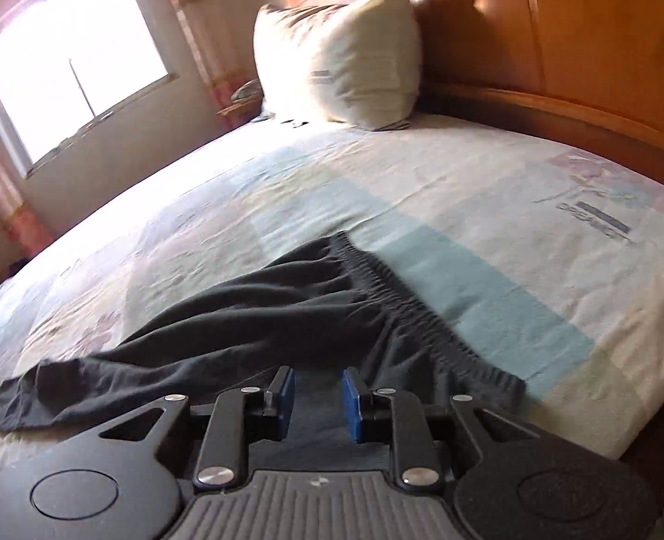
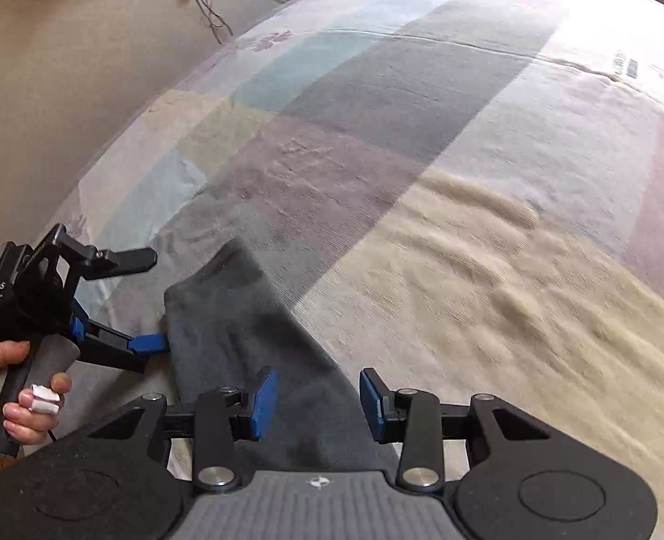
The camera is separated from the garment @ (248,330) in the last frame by 25 centimetres.
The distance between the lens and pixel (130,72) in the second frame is 110 centimetres.
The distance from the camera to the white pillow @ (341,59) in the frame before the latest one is 67 centimetres.
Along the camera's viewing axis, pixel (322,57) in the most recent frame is 47 centimetres out.
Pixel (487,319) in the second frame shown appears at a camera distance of 20 centimetres.
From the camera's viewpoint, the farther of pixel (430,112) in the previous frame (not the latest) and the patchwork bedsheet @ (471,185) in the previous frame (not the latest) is pixel (430,112) in the previous frame (not the latest).
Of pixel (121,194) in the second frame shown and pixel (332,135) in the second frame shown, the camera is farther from pixel (121,194) in the second frame shown.
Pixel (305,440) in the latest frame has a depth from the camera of 19 centimetres.
